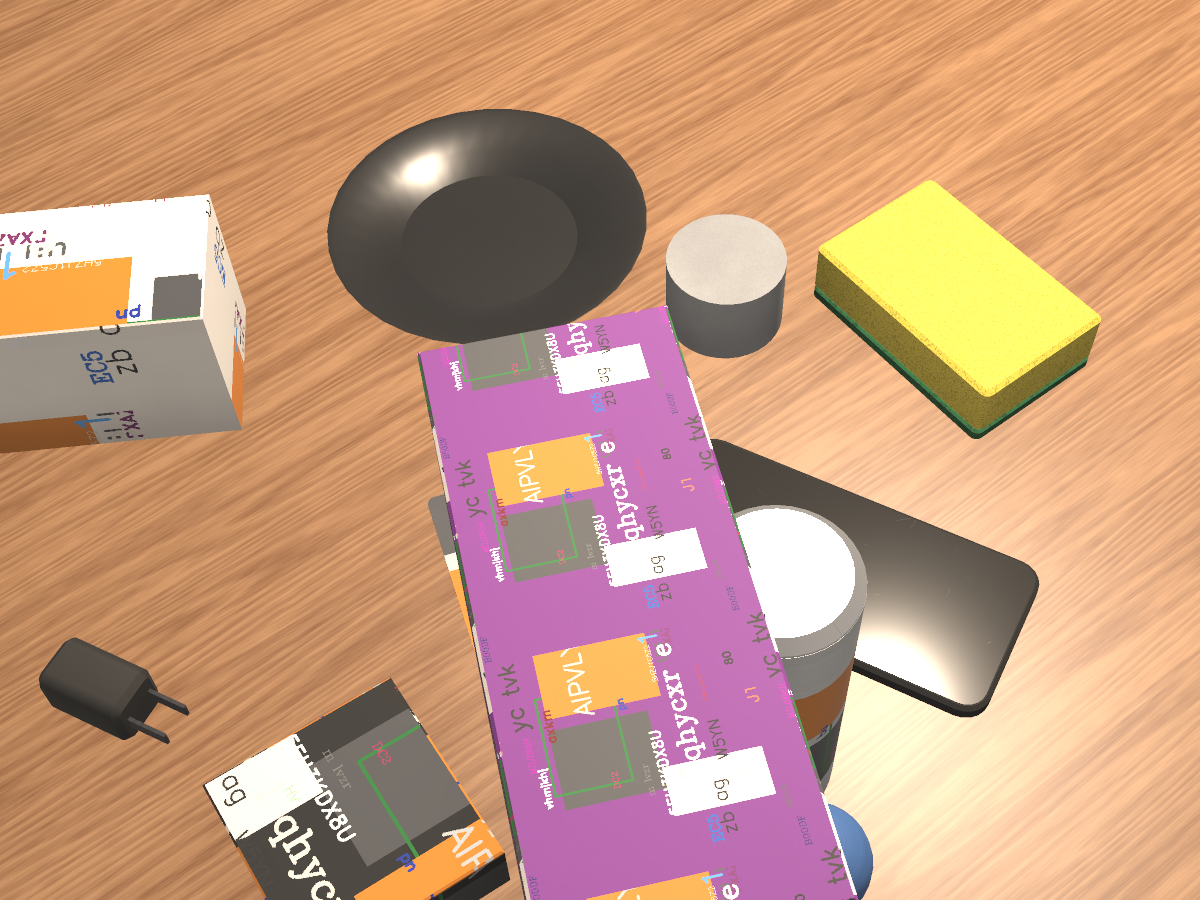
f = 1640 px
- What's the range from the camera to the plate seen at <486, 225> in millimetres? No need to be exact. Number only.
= 753
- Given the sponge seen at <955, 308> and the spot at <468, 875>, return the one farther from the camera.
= sponge seen at <955, 308>
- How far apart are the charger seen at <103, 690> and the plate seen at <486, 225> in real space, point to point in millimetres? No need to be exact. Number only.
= 277
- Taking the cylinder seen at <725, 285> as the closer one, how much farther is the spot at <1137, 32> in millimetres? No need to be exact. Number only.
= 135
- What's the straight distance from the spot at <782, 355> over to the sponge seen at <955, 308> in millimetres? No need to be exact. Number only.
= 76
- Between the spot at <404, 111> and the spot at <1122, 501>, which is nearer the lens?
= spot at <1122, 501>
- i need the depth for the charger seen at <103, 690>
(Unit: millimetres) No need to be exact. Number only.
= 598
